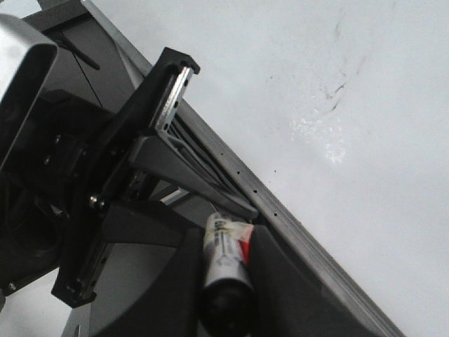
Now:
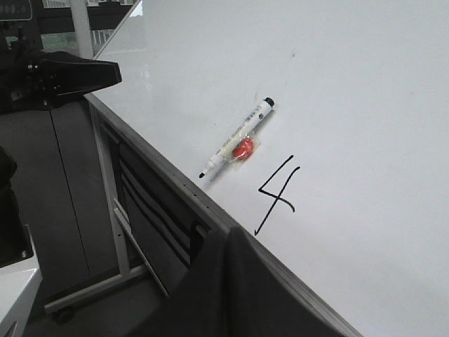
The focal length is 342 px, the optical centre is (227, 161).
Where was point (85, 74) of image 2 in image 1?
moved
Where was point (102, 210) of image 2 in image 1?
hidden
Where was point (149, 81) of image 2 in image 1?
[169, 0]
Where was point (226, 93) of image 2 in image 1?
[285, 22]
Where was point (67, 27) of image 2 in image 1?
out of view
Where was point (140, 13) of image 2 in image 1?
out of view
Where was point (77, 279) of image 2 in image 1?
hidden
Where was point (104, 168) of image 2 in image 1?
hidden
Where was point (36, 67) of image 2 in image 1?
moved
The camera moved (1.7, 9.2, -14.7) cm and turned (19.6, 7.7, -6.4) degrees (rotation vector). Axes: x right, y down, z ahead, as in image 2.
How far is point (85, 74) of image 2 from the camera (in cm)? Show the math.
Same point in image 1: it moved, so can't triangulate
Depth ≈ 35.3 cm
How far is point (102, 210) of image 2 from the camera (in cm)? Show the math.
Same point in image 1: hidden, so can't triangulate
Depth ≈ 122.0 cm
